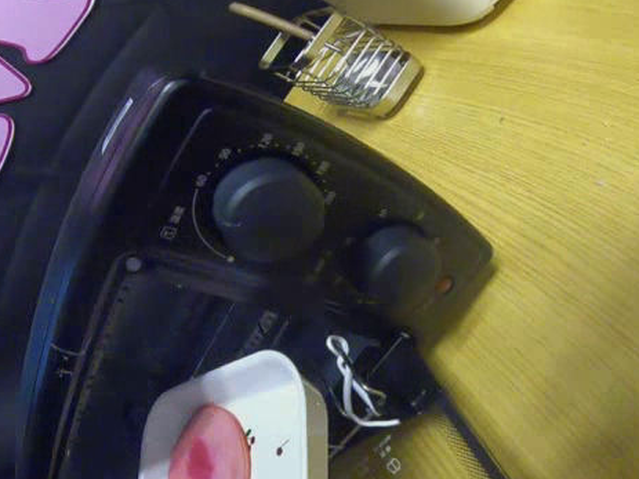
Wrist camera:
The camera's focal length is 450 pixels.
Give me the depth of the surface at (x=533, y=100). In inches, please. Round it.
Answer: 10 inches
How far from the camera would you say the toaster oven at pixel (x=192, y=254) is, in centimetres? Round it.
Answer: 15 centimetres
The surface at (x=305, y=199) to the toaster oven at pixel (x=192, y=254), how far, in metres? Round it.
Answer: 0.04 metres
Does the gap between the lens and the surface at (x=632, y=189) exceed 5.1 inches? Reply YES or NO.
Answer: YES
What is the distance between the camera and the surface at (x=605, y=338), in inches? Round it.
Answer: 7 inches
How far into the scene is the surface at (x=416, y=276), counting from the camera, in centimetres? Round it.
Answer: 17 centimetres
